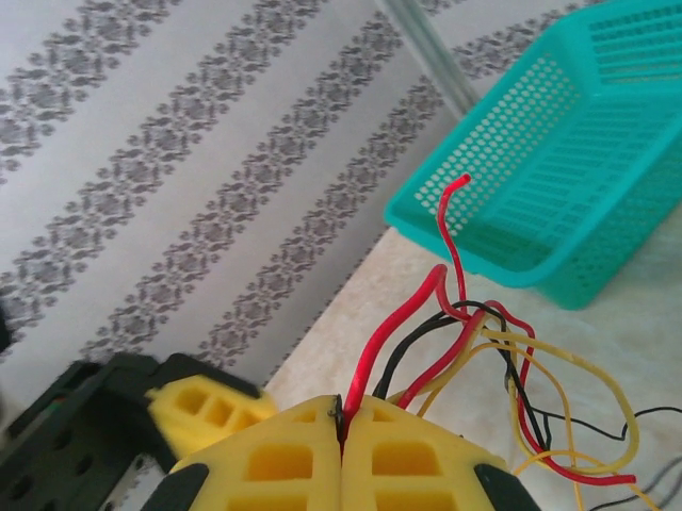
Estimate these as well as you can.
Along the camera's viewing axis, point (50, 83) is 51.3 centimeters out.
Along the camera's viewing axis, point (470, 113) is 52.2 centimeters out.
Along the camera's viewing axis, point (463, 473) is 6.1 centimeters out.
